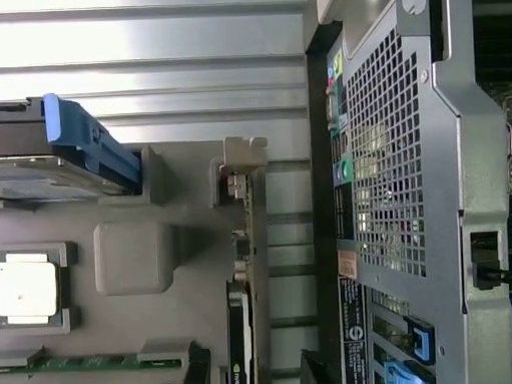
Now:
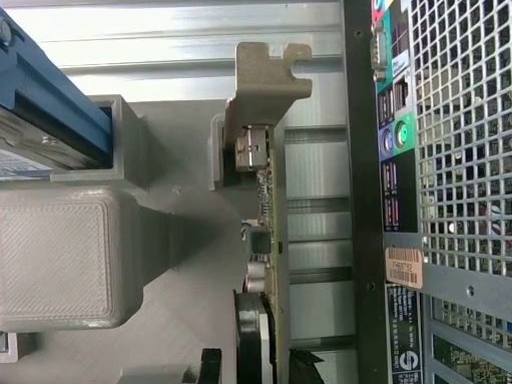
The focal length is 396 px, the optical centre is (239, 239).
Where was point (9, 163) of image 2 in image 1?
[72, 193]
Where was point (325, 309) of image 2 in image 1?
[296, 295]
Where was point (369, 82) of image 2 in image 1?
[325, 129]
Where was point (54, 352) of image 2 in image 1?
[95, 327]
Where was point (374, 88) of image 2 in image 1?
[329, 134]
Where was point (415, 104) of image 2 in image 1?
[351, 152]
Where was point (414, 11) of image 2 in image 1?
[350, 88]
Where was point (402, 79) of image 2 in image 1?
[344, 132]
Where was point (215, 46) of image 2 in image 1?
[214, 99]
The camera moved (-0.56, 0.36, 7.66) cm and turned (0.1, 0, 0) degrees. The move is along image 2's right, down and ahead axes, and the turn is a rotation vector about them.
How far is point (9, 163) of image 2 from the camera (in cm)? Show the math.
Same point in image 1: (72, 193)
Lens distortion: small
Without the rotation = (72, 193) rotated by (-0.1, 0, 0) degrees = (72, 194)
Disparity in x = 72 - 9 = 63 px
Pixels from centre = 72 - 239 = -167 px
Depth = (focal length × move right - pixels from centre × move ahead) / disparity = (396 × (-0.56) - (-167) × 7.66) / 63 = (-221.76 - (-1279.22)) / 63 = 1057.46 / 63 = 16.8 cm
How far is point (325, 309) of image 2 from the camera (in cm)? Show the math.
Same point in image 1: (296, 295)
Lens distortion: small
Without the rotation = (296, 295) rotated by (-0.1, 0, 0) degrees = (296, 296)
Disparity in x = 296 - 325 = -29 px
Pixels from centre = 296 - 239 = 57 px
Depth = (focal length × move right - pixels from centre × move ahead) / disparity = (396 × (-0.56) - 57 × 7.66) / (-29) = (-221.76 - 436.62) / (-29) = -658.38 / (-29) = 22.7 cm
